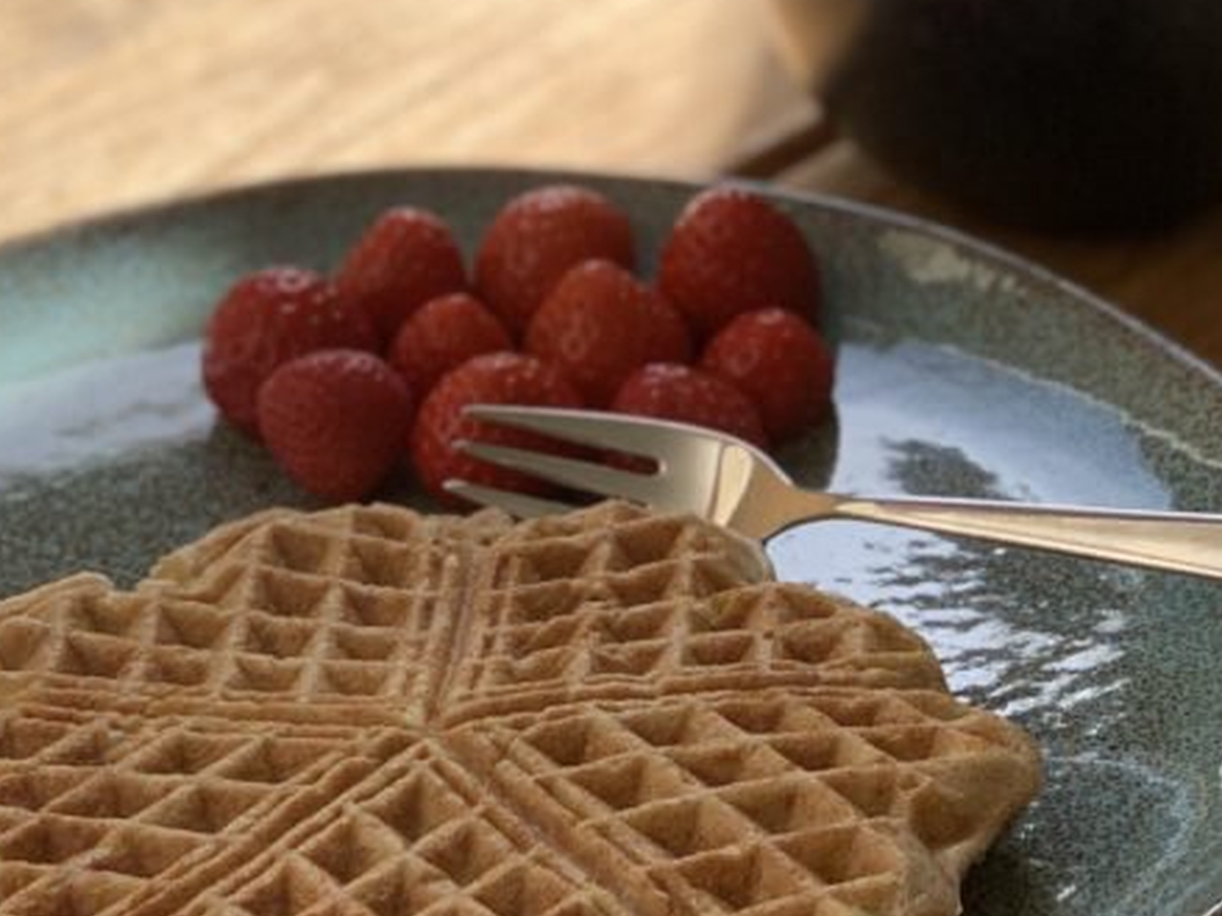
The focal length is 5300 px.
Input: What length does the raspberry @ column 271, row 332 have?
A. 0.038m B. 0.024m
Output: B
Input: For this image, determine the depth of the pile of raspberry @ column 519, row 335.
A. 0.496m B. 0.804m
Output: B
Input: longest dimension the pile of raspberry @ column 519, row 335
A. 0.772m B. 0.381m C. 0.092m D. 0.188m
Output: C
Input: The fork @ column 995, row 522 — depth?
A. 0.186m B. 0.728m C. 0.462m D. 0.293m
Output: B
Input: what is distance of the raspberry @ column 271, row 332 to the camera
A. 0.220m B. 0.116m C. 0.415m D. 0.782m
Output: D
